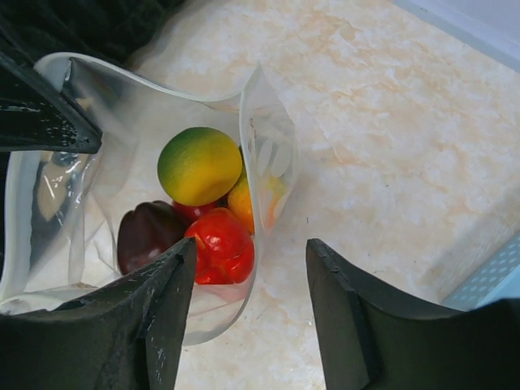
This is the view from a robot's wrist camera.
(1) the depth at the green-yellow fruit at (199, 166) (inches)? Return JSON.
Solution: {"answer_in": 10.6}
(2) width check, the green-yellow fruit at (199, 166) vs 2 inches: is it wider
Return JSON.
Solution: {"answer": true}
